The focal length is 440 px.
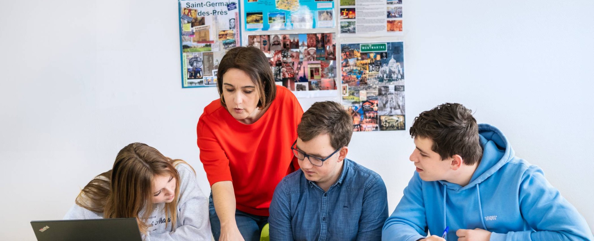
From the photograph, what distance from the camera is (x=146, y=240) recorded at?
5.19 feet

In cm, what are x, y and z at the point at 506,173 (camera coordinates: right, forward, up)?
(65, 135, -16)

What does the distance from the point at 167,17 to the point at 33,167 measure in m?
1.23

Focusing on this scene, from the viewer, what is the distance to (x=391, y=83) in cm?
252

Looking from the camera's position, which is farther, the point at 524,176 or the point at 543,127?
the point at 543,127

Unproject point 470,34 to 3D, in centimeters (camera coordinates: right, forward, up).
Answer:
(99, 248, 49)

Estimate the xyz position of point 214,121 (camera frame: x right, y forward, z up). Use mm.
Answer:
(-320, 1690, -6)

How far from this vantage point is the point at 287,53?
2529 millimetres

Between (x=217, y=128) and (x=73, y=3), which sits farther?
(x=73, y=3)

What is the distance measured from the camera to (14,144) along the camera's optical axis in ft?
8.65

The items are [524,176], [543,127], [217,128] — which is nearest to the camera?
[524,176]

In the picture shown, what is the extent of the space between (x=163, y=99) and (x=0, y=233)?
52.2 inches

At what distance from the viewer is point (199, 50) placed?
2535mm

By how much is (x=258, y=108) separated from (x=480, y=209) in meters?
0.85

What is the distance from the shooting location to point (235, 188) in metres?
1.78

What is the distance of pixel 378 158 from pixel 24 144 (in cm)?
213

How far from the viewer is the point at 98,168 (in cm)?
263

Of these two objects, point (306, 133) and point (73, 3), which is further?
point (73, 3)

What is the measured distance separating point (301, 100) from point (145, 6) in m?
1.05

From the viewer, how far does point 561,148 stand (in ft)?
8.14

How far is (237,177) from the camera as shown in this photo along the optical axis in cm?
176

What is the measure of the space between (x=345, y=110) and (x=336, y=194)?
31 cm

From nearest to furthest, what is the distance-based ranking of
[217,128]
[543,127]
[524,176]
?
[524,176]
[217,128]
[543,127]
